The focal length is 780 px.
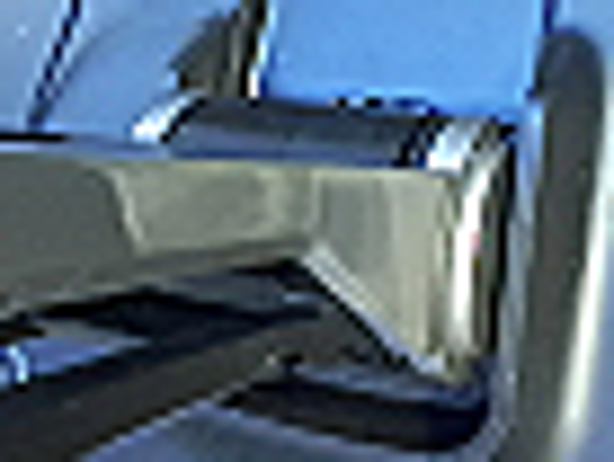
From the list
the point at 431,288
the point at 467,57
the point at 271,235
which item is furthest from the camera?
the point at 467,57

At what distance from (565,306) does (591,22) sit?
5.78 inches

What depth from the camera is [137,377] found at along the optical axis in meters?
0.207

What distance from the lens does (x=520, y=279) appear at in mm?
363

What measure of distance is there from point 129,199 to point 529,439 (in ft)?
0.912

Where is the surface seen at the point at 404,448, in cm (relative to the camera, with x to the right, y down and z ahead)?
(5.0, 11.0, 39.6)

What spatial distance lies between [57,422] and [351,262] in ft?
0.390

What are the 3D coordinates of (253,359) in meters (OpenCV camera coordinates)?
(-0.016, 0.041, 0.253)

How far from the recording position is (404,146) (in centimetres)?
33.8

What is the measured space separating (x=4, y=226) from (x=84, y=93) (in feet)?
1.304

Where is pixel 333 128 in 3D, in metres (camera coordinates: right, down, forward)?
(0.013, -0.047, 0.355)

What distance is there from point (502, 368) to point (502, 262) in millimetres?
52

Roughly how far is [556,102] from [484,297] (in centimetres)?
10.8

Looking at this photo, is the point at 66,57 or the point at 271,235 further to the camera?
the point at 66,57

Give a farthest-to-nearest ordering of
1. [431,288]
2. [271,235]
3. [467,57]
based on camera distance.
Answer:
[467,57] > [431,288] > [271,235]

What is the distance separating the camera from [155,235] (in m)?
0.189

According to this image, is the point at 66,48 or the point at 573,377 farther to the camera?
the point at 66,48

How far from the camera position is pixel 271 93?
489 mm

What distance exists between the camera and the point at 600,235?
375mm

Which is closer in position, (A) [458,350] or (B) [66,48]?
(A) [458,350]

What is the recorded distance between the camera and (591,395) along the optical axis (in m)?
0.375

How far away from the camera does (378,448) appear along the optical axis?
399 mm

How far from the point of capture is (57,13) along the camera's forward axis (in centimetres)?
54.2
